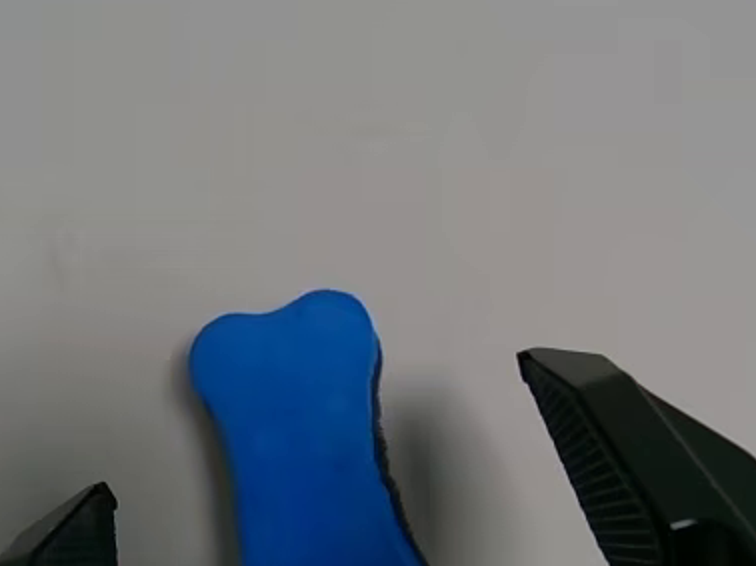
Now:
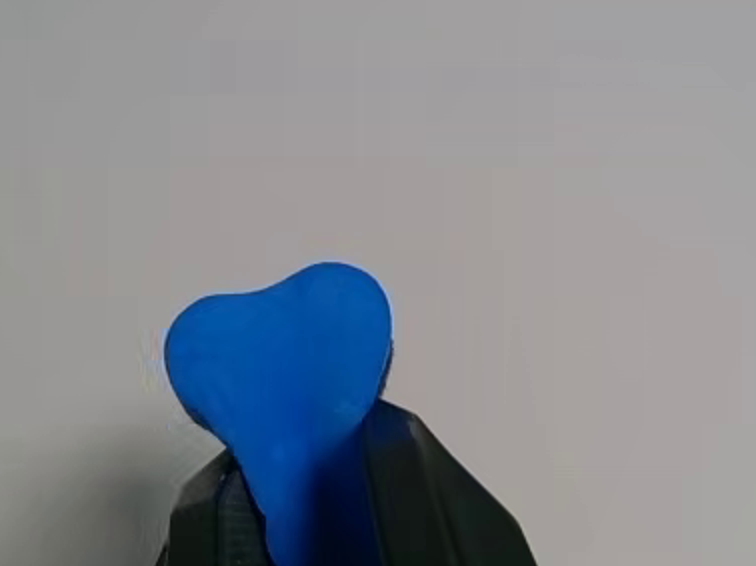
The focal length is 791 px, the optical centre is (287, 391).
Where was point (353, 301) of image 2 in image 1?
moved
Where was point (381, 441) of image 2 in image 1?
on the gripper
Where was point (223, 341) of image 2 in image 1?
moved
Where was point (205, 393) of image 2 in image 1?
moved
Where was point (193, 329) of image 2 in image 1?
moved
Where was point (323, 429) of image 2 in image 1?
moved
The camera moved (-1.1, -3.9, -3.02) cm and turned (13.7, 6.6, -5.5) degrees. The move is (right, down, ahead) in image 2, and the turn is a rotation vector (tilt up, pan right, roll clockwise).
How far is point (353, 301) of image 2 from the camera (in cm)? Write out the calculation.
Match in image 1: it moved, so can't triangulate
Estimated depth ≈ 12.8 cm
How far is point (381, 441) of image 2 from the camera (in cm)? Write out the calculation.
Match in image 1: it moves with the camera, so can't triangulate
Estimated depth ≈ 11.4 cm
